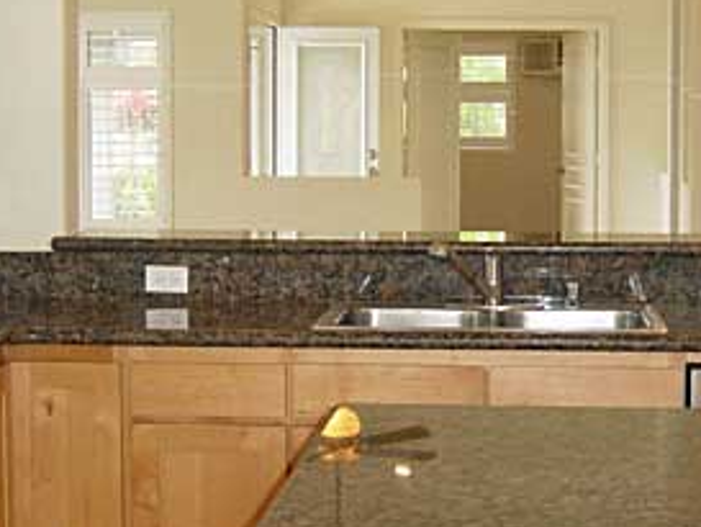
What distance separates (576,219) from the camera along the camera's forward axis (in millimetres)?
10657

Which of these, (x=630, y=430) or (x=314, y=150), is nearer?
(x=630, y=430)

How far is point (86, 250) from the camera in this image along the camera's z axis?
4.19 m

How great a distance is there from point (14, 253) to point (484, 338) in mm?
1398

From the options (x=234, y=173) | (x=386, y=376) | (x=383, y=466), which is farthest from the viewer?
(x=234, y=173)

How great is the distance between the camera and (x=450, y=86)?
11383 mm

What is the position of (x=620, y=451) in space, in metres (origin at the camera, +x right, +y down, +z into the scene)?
(0.40, 0.28, 2.29)

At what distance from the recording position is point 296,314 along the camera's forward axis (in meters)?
3.91

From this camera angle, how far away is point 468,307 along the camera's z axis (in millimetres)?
4091

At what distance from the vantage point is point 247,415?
11.9 ft

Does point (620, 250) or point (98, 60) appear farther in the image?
point (98, 60)

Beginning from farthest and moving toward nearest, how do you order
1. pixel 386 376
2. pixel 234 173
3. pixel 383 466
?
pixel 234 173
pixel 386 376
pixel 383 466

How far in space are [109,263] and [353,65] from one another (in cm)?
640

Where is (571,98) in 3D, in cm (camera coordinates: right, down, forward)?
(153, -114, 1060)

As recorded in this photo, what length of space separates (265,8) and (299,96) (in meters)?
0.80

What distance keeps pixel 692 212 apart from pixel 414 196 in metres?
1.22

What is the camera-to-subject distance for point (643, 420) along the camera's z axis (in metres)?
2.52

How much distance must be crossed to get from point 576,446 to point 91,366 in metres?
1.61

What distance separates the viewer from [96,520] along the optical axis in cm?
367

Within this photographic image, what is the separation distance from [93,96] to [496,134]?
359 centimetres

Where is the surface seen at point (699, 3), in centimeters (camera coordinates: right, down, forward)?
(152, -113, 659)

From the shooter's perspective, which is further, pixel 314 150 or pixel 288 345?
pixel 314 150

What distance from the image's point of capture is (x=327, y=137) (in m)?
10.6
